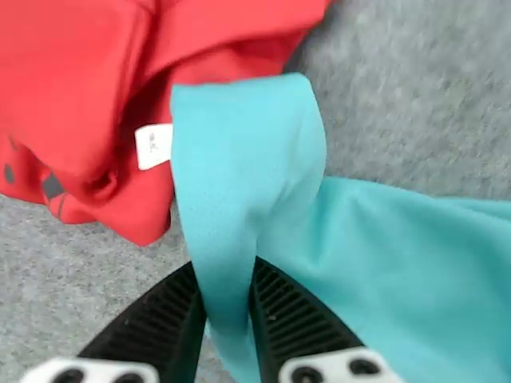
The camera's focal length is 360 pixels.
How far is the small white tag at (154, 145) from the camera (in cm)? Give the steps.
Actual span ~ 1.5 cm
Edges: (154, 124), (154, 166)
Span in the image = 166 - 124 = 42 px
Distance from the camera = focal length * actual span / span in the image = 360 * 1.5 / 42 = 12.9 cm
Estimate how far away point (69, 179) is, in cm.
12.1
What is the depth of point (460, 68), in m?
0.164
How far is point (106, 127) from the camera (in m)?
0.115
